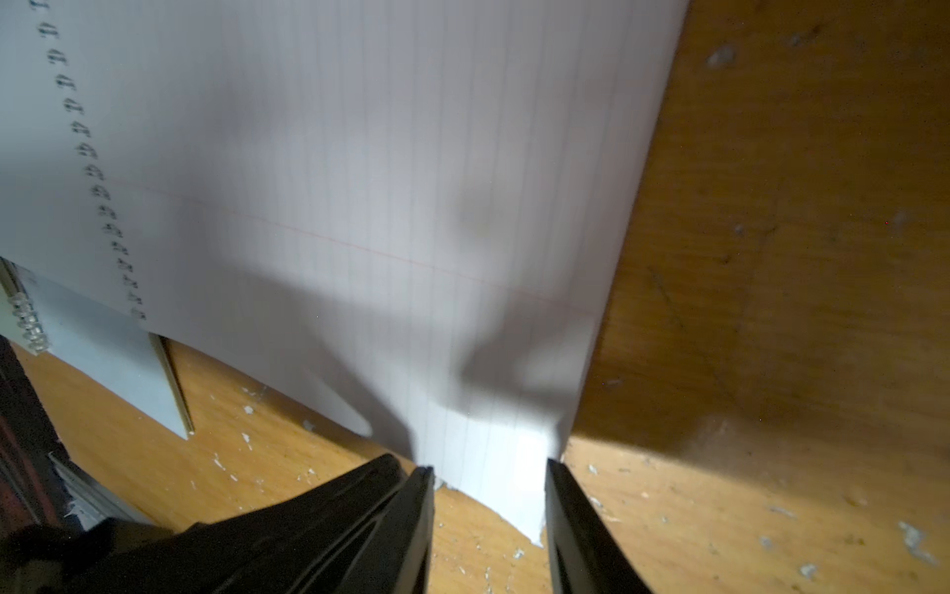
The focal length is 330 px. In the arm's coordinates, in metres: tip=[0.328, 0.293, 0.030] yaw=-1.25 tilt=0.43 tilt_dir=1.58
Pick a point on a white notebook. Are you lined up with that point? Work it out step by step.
White notebook: pixel (348, 182)
Spot straight below the gripper: (504, 437)
Gap right in the image ~ -0.046 m
Gap up in the image ~ 0.076 m
Image right, in the arm's axes = (cos(yaw), sin(yaw)) = (cos(-1.25), sin(-1.25)) = (0.315, -0.949)
Image up, in the arm's axes = (-sin(yaw), cos(yaw)) = (0.949, 0.315)
Move = gap right * image right + gap up * image up = -0.046 * (0.315, -0.949) + 0.076 * (0.949, 0.315) = (0.058, 0.068) m
New position = tip + move = (0.328, 0.293) + (0.058, 0.068) = (0.386, 0.361) m
Distance to move = sqrt(0.058**2 + 0.068**2) = 0.089 m
Lined up (within 0.02 m)? 0.089 >= 0.02, so no
